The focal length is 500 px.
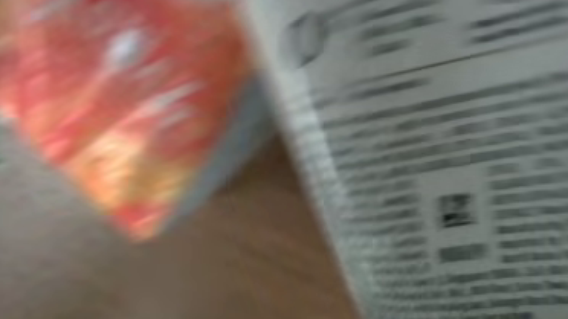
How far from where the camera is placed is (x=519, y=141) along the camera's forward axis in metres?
0.07

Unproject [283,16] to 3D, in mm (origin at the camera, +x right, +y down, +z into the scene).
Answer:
(0, -20, 73)

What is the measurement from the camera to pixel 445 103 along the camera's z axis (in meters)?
0.07

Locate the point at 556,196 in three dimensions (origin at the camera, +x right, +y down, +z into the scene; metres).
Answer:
(0.039, 0.005, 0.067)

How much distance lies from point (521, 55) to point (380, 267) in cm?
3.7

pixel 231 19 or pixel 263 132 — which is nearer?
pixel 231 19

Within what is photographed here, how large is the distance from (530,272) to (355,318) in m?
0.06

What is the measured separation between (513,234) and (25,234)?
0.484 ft

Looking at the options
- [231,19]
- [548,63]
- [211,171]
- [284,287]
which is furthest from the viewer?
[284,287]

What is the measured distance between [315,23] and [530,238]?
0.04 meters

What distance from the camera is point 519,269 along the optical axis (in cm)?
7.0

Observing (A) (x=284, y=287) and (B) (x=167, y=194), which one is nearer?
(B) (x=167, y=194)

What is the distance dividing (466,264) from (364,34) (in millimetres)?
37

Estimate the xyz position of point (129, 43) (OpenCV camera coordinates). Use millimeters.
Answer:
(-27, -20, 91)

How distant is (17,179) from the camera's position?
0.15m

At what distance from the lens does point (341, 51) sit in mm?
70

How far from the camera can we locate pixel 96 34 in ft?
0.30

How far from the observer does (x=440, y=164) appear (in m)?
0.07

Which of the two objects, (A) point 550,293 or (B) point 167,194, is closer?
(A) point 550,293

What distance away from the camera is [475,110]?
0.220 feet

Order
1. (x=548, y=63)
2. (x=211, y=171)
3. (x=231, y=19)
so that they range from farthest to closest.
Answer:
(x=211, y=171)
(x=231, y=19)
(x=548, y=63)

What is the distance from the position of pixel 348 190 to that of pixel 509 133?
0.03 metres

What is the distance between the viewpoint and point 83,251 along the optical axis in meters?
0.15
